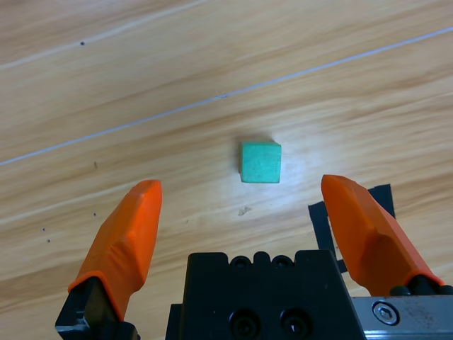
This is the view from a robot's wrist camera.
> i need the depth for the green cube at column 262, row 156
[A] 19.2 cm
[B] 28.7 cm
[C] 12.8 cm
B
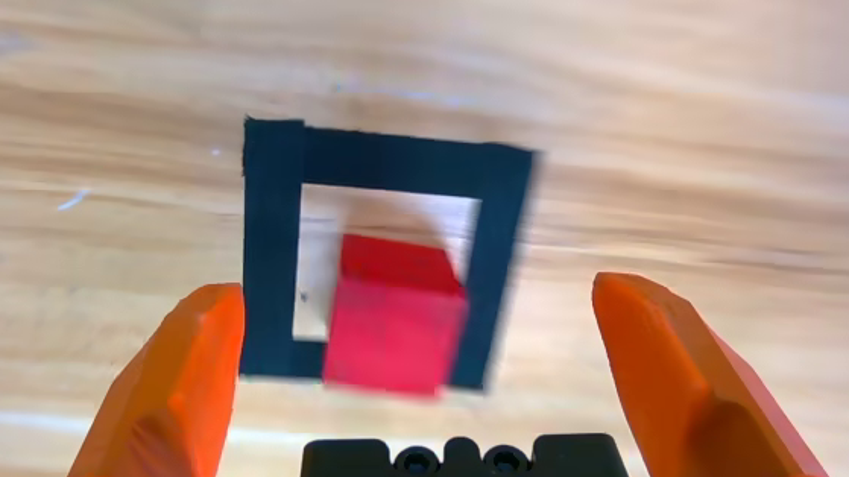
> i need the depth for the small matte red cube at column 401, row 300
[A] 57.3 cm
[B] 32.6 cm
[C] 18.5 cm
C
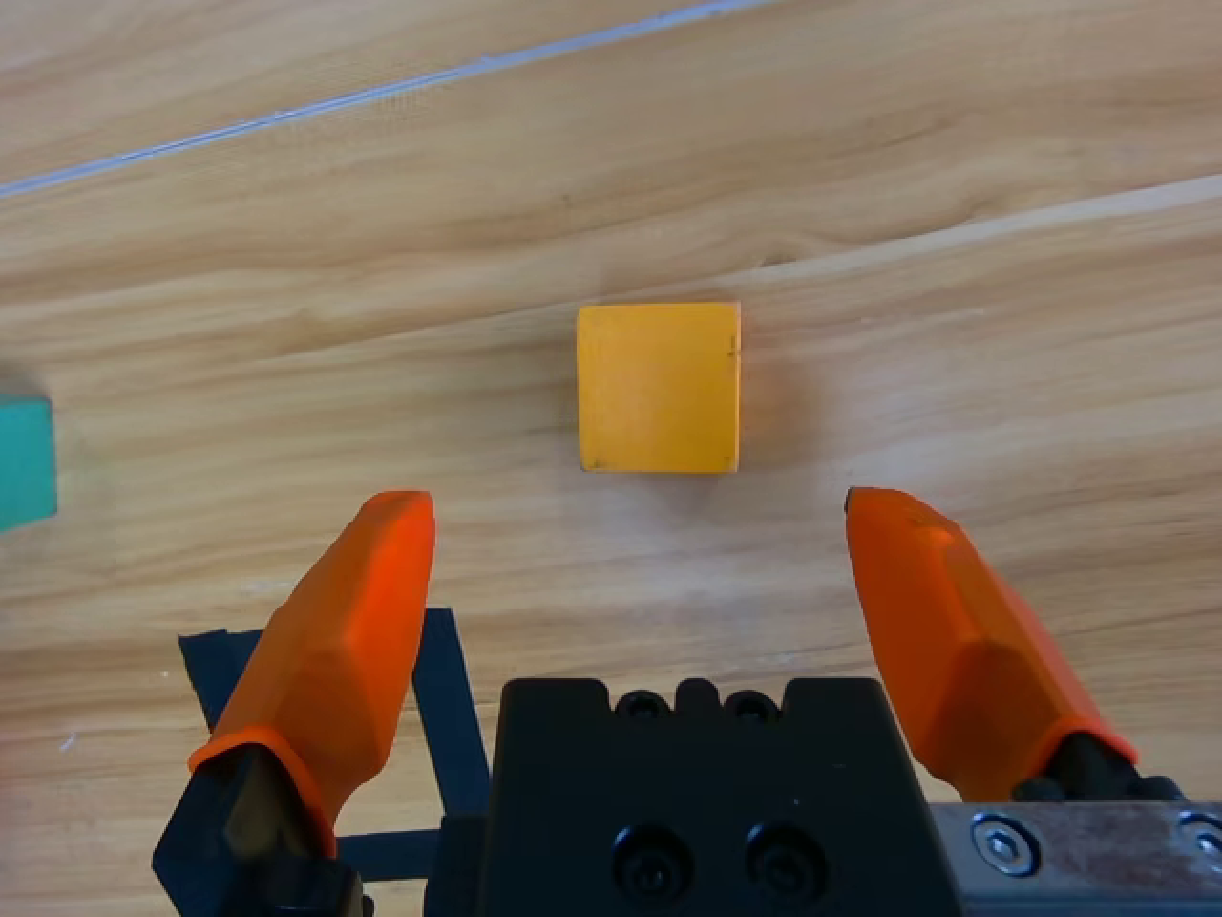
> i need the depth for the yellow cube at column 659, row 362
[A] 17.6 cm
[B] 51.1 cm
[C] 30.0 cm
A
